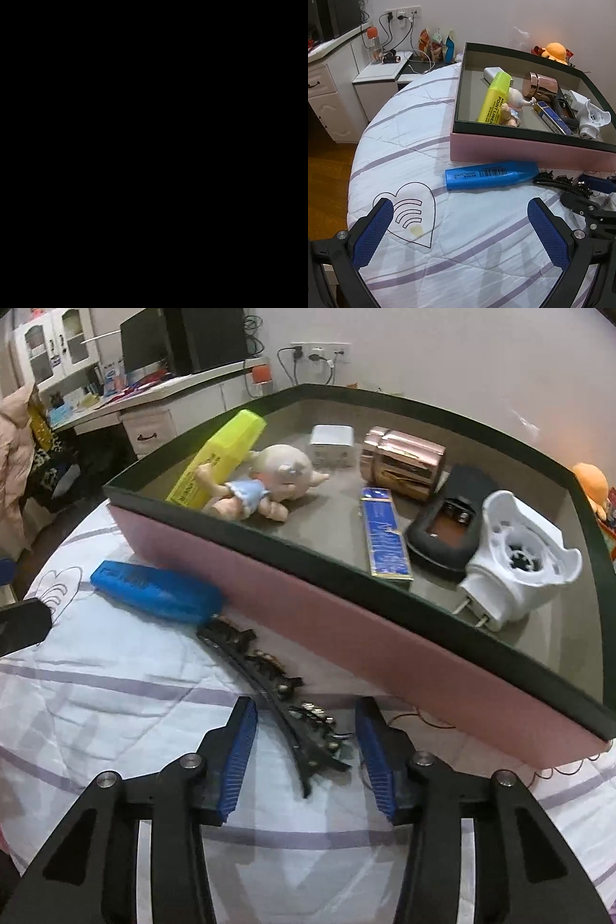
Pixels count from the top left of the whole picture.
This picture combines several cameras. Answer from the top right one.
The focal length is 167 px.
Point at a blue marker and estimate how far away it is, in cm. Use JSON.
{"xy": [490, 175], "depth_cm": 16.4}
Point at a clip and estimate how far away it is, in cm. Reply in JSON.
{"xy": [555, 183], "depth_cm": 17.0}
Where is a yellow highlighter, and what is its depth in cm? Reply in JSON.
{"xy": [494, 98], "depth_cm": 17.8}
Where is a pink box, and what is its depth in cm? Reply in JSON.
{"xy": [530, 152], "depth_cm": 16.2}
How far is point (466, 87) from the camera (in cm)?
26.5
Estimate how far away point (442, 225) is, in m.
0.142
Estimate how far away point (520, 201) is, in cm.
16.1
